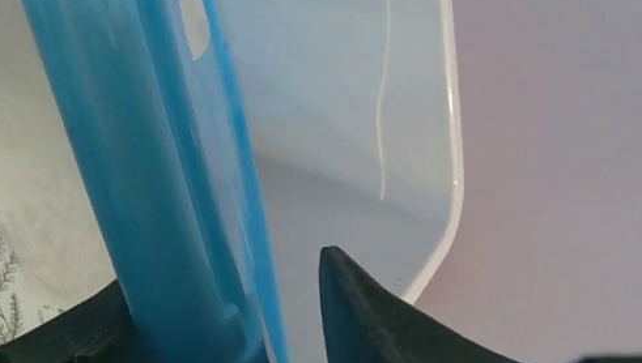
Input: Compare pixel (538, 316) with pixel (517, 149): which one is closer to the camera?
Output: Pixel (517, 149).
Input: What's the camera's distance to pixel (224, 315) in centimetres? A rough figure will do.
Output: 10 cm.
Input: Is pixel (415, 332) in excess of 20 cm from the lens? True or false?
Output: False.
Input: Report the depth value at pixel (215, 244). Measure in centimetres. A rough figure will do.
Output: 9 cm.
Input: Which is more close to camera, pixel (126, 105) or pixel (626, 51)?
Output: Pixel (126, 105).
